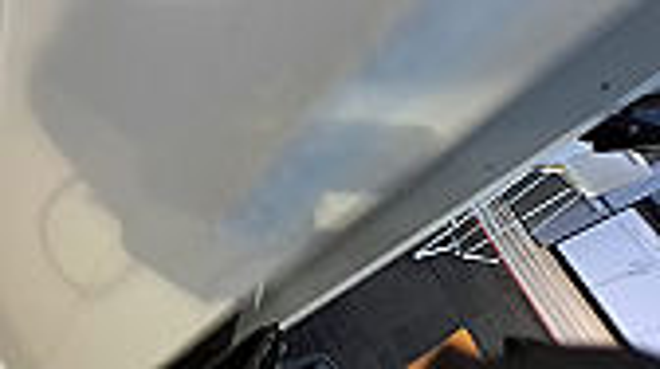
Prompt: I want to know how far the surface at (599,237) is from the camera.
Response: It's roughly 326 cm from the lens.

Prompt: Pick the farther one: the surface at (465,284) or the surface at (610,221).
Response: Looks like the surface at (610,221).

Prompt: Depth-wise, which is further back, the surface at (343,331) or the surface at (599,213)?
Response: Looks like the surface at (599,213).

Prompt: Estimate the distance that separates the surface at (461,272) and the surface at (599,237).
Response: Best guess: 207 cm.

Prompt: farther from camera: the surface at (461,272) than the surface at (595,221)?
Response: No.

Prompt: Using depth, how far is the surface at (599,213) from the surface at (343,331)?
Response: I get 313 cm.

